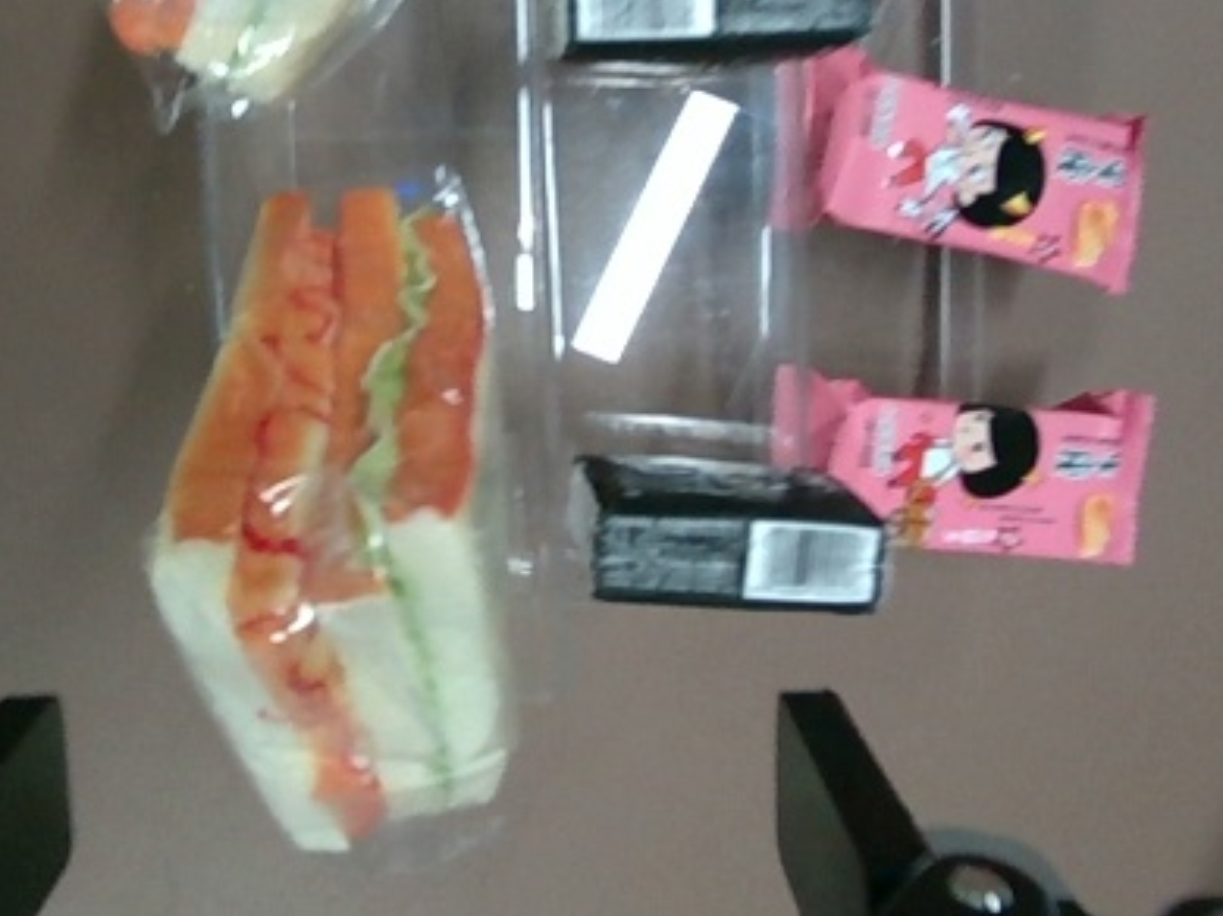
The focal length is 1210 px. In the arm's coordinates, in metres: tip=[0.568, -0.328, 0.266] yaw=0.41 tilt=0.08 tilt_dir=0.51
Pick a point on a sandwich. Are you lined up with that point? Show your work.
Sandwich: pixel (340, 556)
Spot straight below the gripper: (431, 612)
Error right in the image ~ -0.012 m
Error up in the image ~ 0.012 m
Image right, in the arm's axes = (cos(yaw), sin(yaw)) = (cos(0.41), sin(0.41)) = (0.917, 0.399)
Image up, in the arm's axes = (-sin(yaw), cos(yaw)) = (-0.399, 0.917)
Move = error right * image right + error up * image up = -0.012 * (0.917, 0.399) + 0.012 * (-0.399, 0.917) = (-0.016, 0.006) m
Target = tip + move = (0.568, -0.328) + (-0.016, 0.006) = (0.552, -0.322) m
Length of the move = sqrt((-0.016)**2 + 0.006**2) = 0.017 m
Lined up (within 0.02 m)? 0.017 < 0.02, so yes
